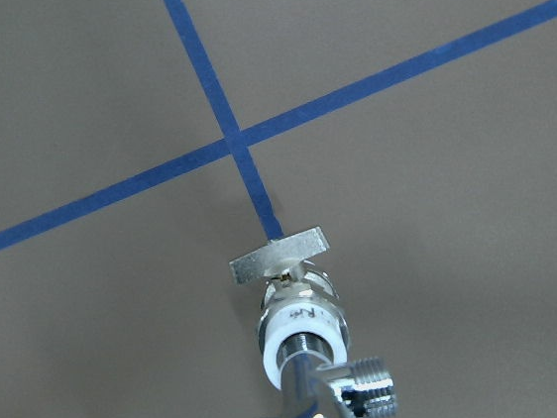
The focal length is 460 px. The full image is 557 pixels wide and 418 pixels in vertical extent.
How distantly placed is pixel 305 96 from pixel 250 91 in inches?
1.25

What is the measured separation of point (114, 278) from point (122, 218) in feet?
0.124

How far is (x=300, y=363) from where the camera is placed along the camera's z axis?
171mm

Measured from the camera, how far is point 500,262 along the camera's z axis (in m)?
0.271

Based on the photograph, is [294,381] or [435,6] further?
[435,6]

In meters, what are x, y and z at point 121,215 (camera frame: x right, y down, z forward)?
(-0.093, 0.004, 0.272)

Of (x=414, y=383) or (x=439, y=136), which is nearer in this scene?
(x=439, y=136)

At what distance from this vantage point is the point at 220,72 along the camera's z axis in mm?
258

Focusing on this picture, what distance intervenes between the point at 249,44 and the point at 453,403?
0.815 ft

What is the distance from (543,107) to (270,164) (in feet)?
0.518

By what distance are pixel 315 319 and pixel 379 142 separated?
0.118m

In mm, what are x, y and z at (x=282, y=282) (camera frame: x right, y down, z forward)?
(2, 35, 216)

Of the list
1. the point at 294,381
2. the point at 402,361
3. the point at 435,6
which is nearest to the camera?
the point at 294,381

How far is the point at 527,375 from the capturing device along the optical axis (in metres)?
0.281

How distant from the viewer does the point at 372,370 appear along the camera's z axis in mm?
156

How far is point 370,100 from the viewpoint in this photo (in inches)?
10.17

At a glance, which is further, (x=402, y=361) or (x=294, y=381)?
(x=402, y=361)

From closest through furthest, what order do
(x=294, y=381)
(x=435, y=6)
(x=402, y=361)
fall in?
(x=294, y=381) < (x=435, y=6) < (x=402, y=361)

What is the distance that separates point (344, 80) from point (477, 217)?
111mm

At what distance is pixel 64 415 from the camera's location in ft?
0.958

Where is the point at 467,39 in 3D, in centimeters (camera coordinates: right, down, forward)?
(10.5, -9.4, 25.2)

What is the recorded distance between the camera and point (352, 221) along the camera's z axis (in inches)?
10.60

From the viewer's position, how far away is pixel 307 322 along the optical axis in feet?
0.624
